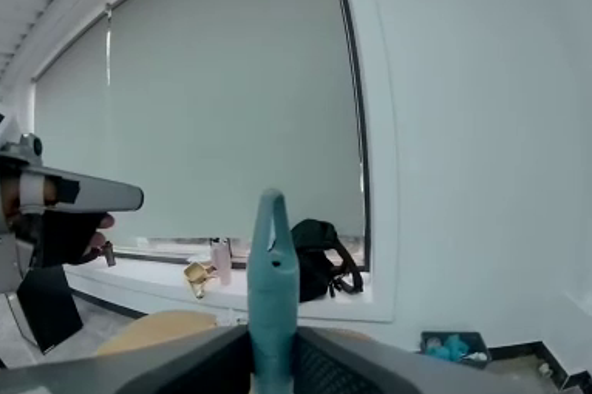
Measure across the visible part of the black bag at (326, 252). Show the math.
True size ≈ 35.8 cm
Edges: (322, 221), (332, 296)
Size in the image = √((332 - 322)² + (296 - 221)²) = 76 px
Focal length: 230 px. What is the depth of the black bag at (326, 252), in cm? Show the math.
Distance from the camera = focal length × true size / size in the image = 230 × 35.8 / 76 = 108.3 cm
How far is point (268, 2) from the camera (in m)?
0.99
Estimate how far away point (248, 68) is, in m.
1.11
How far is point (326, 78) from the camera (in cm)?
101.8
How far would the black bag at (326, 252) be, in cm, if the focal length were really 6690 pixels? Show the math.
Distance from the camera = focal length × true size / size in the image = 6690 × 35.8 / 76 = 3151.3 cm
